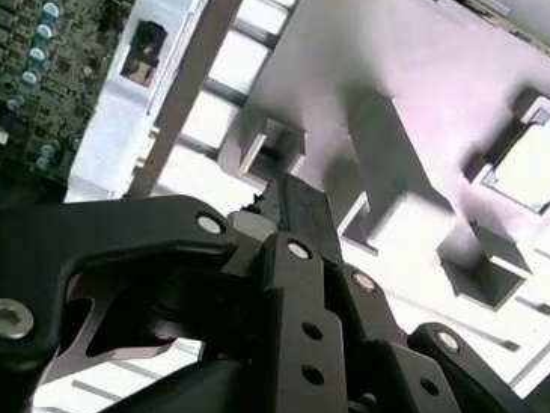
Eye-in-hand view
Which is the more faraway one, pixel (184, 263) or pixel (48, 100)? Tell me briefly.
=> As for pixel (184, 263) and pixel (48, 100), the farther away is pixel (48, 100).
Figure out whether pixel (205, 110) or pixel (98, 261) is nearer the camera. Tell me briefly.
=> Between pixel (98, 261) and pixel (205, 110), the one closer to the camera is pixel (98, 261).
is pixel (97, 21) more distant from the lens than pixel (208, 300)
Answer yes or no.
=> yes
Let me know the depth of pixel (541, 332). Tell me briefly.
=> Pixel (541, 332) is at a depth of 455 mm.
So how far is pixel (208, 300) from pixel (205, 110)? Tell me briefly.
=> The 3D distance between pixel (208, 300) and pixel (205, 110) comes to 274 mm.
